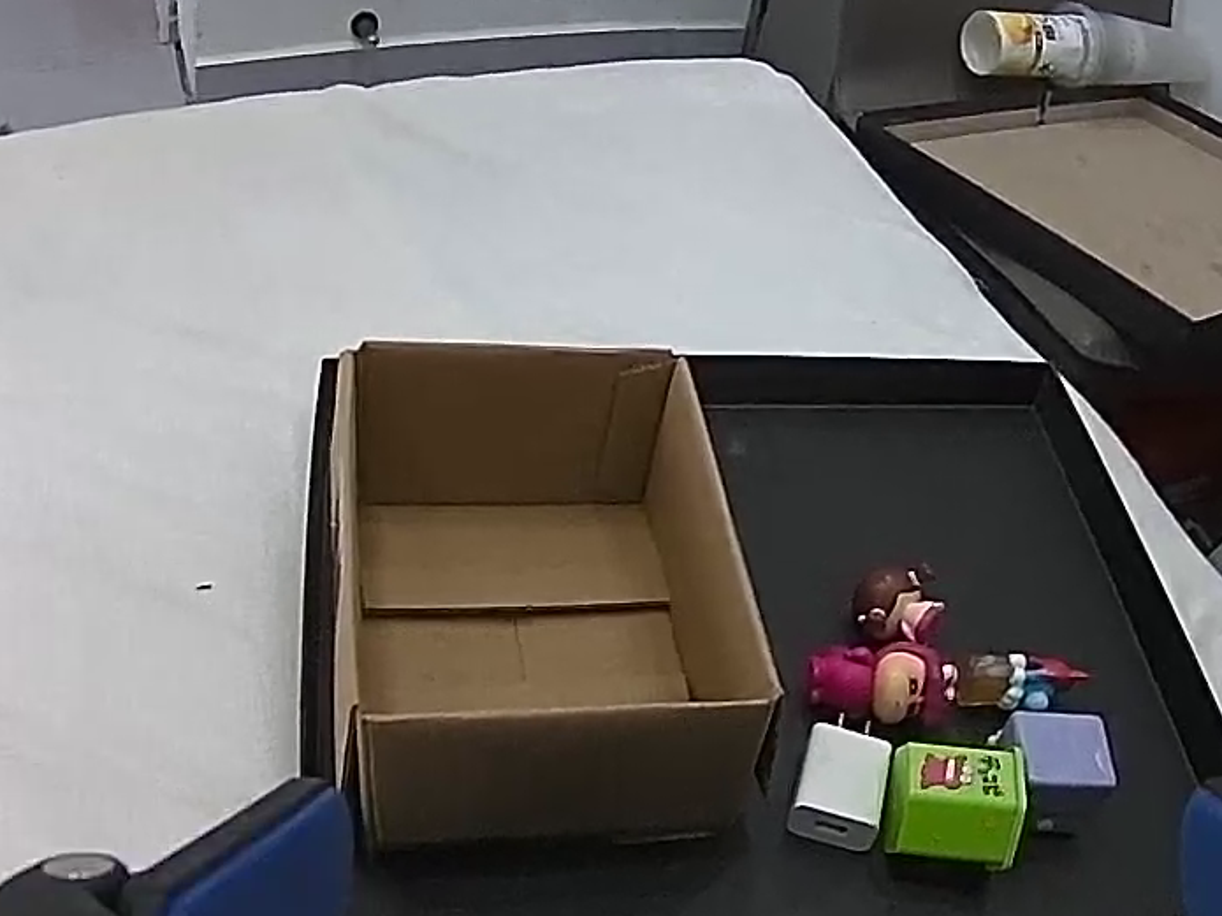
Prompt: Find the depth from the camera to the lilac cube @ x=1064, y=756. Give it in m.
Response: 0.533

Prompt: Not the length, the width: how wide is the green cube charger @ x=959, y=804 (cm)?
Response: 5.6

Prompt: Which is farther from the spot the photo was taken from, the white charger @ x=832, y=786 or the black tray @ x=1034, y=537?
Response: black tray

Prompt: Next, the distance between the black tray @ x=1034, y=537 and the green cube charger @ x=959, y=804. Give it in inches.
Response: 8.7

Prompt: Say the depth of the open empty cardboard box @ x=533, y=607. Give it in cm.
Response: 57.0

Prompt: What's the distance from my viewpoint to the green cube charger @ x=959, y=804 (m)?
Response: 0.497

